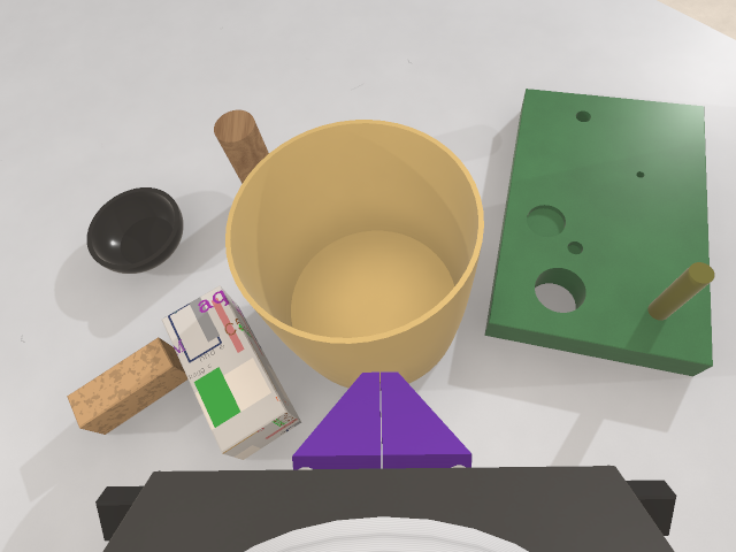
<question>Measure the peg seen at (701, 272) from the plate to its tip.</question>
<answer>about 5 cm</answer>
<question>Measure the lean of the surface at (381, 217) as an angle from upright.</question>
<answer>about 4°</answer>
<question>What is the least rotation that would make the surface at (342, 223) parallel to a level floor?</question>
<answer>about 86°</answer>
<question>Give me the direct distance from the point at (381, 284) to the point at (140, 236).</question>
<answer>about 19 cm</answer>
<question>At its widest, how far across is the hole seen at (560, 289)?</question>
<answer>about 3 cm</answer>
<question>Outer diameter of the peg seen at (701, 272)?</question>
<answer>about 1 cm</answer>
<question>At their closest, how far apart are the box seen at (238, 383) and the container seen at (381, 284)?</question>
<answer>about 2 cm</answer>
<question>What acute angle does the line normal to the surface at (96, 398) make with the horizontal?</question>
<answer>about 90°</answer>
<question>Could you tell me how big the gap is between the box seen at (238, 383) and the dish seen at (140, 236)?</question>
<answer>about 5 cm</answer>
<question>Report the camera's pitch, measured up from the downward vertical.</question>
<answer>about 26°</answer>
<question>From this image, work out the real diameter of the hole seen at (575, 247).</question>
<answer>about 1 cm</answer>
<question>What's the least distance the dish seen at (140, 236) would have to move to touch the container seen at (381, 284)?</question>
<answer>about 9 cm</answer>
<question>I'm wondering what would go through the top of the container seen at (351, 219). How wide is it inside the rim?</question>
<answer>about 11 cm</answer>
